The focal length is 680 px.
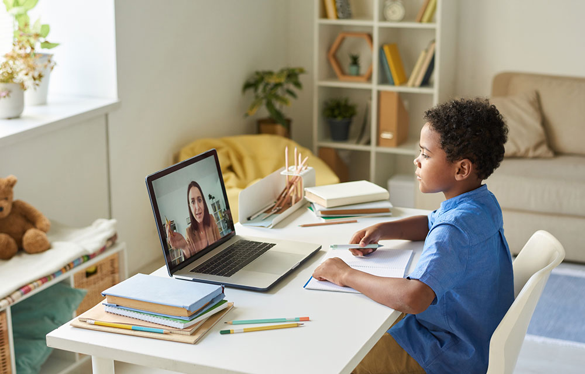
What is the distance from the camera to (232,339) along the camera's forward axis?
133cm

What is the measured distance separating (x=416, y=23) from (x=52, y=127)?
2.20 metres

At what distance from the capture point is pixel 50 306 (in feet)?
7.62

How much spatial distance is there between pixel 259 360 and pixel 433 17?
3353 millimetres

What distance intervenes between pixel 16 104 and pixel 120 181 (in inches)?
25.8

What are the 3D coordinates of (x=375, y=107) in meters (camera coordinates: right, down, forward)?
(0.51, -0.49, 4.23)

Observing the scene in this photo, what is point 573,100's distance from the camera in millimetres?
3887

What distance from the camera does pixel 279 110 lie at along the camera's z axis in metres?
4.65

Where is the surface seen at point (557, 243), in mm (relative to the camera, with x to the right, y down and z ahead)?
(634, 135, 1632)

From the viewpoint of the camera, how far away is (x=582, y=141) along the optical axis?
384cm

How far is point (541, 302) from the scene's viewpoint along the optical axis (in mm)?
3070

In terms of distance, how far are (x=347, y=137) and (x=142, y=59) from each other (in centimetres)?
159

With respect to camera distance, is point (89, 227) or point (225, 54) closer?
point (89, 227)

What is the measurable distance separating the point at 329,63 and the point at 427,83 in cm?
68

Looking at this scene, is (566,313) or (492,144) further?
(566,313)

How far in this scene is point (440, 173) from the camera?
1591mm

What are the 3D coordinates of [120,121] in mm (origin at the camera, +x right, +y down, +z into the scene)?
(-818, -310, 3240)

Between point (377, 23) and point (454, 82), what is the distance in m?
0.74

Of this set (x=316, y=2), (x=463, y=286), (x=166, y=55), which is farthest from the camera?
(x=316, y=2)

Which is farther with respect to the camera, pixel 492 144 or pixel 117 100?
pixel 117 100

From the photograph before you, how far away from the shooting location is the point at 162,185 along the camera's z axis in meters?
1.56

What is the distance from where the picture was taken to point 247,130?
4418mm

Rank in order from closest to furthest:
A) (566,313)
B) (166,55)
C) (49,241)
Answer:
1. (49,241)
2. (566,313)
3. (166,55)
